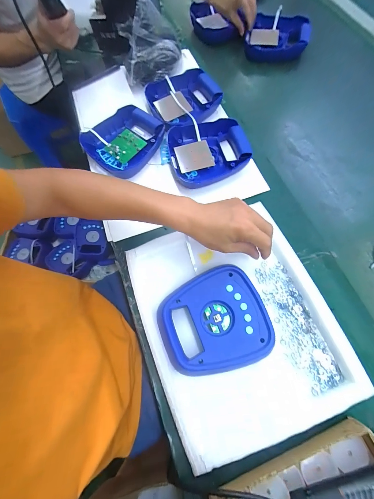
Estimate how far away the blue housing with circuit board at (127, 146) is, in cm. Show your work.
Endpoints: (151, 115), (103, 169)
True size ≈ 18.1 cm
Size in pixels = √((151 − 103)² + (169 − 115)²) = 72 px
Focal length ≈ 220 px
Depth = focal length × true size ÷ size in pixels = 220 × 18.1 ÷ 72 = 55.3 cm
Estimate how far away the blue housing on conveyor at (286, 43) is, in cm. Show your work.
Endpoints: (244, 38), (309, 38)
True size ≈ 20.3 cm
Size in pixels = 309 − 244 = 65 px
Depth = focal length × true size ÷ size in pixels = 220 × 20.3 ÷ 65 = 68.7 cm
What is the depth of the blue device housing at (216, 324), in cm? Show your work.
Endpoints: (163, 342), (263, 304)
True size ≈ 17.8 cm
Size in pixels = √((263 − 163)² + (342 − 304)²) = 107 px
Depth = focal length × true size ÷ size in pixels = 220 × 17.8 ÷ 107 = 36.6 cm
